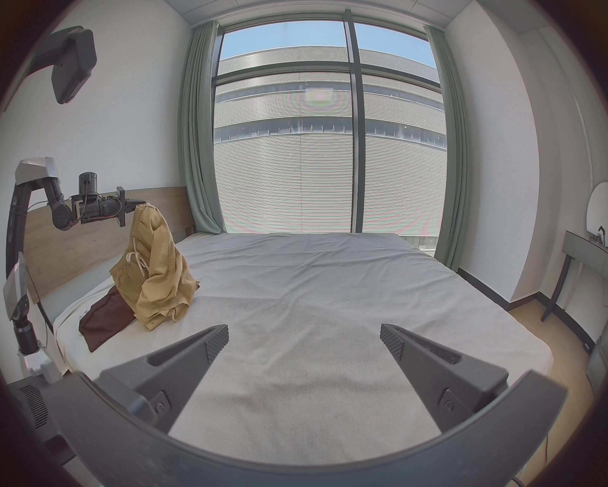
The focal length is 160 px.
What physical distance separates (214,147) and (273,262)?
1347 millimetres

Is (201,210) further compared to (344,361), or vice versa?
(201,210)

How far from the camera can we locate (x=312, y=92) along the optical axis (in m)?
1.220

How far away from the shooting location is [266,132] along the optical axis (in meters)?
1.331

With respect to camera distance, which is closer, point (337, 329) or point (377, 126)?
point (337, 329)

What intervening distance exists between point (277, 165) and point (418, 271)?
138.0 centimetres

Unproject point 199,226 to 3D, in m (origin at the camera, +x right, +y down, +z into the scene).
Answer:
(-1.005, -0.165, 1.411)

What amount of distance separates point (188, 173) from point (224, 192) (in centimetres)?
38.2

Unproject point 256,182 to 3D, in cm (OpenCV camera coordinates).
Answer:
(-43.9, -57.3, 146.2)

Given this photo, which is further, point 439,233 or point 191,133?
point 439,233

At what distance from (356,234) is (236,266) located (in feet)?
3.392

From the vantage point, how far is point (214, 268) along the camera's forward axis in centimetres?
78.1

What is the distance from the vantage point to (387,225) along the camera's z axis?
146.0cm

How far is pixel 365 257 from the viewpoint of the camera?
2.937ft

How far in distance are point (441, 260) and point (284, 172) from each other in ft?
5.907

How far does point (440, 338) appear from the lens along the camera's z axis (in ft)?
1.080

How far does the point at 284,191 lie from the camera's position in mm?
1498

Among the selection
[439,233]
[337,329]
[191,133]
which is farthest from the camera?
[439,233]

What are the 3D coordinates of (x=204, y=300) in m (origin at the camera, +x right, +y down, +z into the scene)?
(-0.371, 0.212, 0.535)

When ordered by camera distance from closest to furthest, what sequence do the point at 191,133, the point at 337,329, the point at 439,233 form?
the point at 337,329 < the point at 191,133 < the point at 439,233

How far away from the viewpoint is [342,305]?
1.700 ft

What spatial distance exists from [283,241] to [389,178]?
1098mm

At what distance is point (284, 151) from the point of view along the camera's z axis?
1389 millimetres
